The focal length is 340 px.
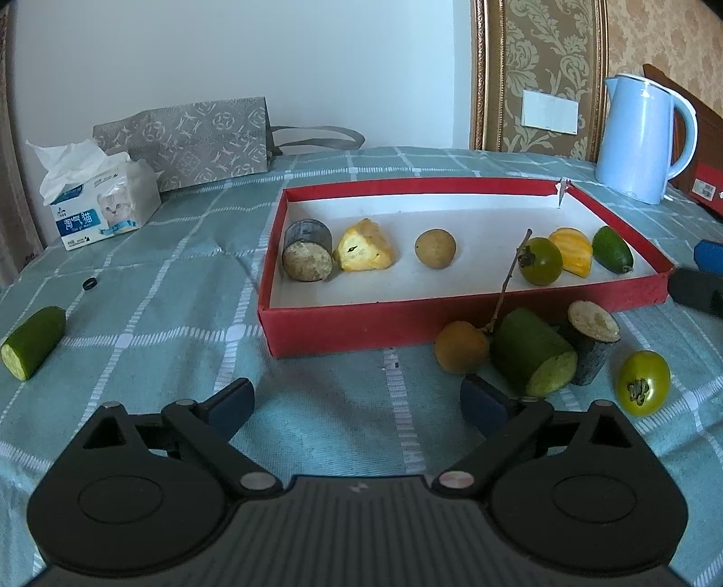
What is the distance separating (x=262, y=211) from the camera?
34.9cm

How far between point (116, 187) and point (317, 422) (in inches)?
14.17

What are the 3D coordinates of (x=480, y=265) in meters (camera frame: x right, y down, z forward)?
(0.093, -0.028, 0.247)

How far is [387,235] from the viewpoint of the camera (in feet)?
0.941

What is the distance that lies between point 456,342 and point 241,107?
43.7 cm

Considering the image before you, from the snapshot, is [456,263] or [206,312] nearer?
[206,312]

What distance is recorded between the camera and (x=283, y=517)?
5.0 cm

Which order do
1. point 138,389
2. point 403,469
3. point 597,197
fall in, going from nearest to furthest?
point 403,469, point 138,389, point 597,197

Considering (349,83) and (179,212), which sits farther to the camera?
(349,83)

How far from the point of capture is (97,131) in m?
0.362

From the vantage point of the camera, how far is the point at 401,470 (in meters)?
0.126

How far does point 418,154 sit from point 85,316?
1.765 ft

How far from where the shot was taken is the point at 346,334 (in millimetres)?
171

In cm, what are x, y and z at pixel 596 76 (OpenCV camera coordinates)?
(60.9, -57.6, 55.9)

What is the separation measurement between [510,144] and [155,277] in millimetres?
759

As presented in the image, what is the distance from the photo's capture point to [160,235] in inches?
12.79

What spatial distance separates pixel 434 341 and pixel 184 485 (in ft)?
0.495

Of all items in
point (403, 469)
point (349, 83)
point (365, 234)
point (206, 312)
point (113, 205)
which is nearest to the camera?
point (403, 469)

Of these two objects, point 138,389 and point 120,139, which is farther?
point 120,139

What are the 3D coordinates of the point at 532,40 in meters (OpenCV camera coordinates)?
(0.396, -0.595, 0.521)

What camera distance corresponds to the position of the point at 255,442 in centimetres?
13.8

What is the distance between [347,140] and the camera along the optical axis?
1.908 ft

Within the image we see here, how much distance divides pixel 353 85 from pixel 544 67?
46.0 cm
